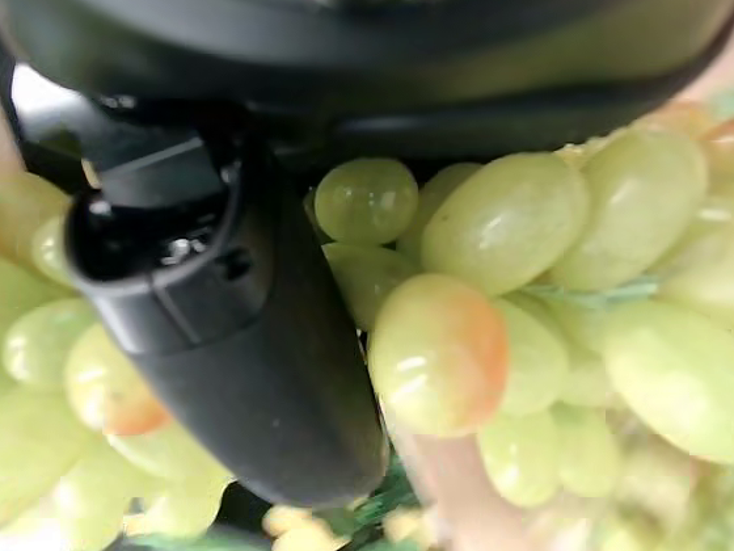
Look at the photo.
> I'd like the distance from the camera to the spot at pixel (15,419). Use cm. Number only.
8
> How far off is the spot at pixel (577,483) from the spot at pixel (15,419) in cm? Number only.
13
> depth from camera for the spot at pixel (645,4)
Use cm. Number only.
5
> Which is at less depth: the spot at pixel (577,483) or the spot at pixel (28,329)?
spot at pixel (28,329)
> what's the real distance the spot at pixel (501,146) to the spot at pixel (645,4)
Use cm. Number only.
3
